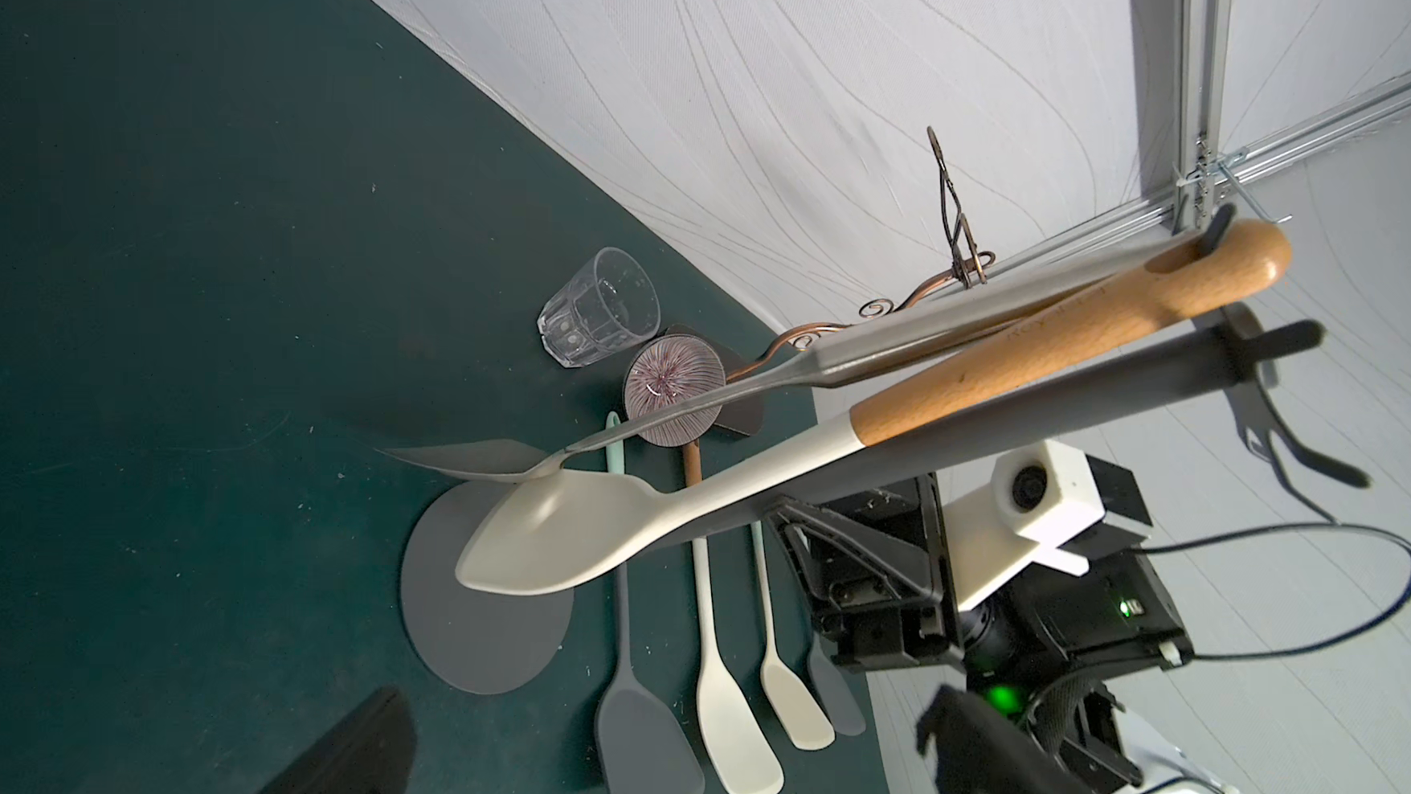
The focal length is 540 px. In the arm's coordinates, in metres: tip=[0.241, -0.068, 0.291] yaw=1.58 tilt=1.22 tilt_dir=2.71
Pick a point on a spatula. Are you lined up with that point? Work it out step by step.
Spatula: at (828, 440)
Going straight down, the gripper lands at: (214, 747)
Offset right in the picture: about 0.095 m
Offset up in the picture: about 0.092 m
Picture right, in the arm's axes = (cos(yaw), sin(yaw)) = (cos(1.58), sin(1.58)) = (-0.009, 1.000)
Picture up, in the arm's axes = (-sin(yaw), cos(yaw)) = (-1.000, -0.009)
Move = offset right * picture right + offset up * picture up = 0.095 * (-0.009, 1.000) + 0.092 * (-1.000, -0.009) = (-0.093, 0.094) m
New position = tip + move = (0.241, -0.068) + (-0.093, 0.094) = (0.148, 0.026) m
Distance to move = sqrt((-0.093)^2 + 0.094^2) = 0.132 m
Lined up (within 0.02 m)? 0.132 >= 0.02, so no
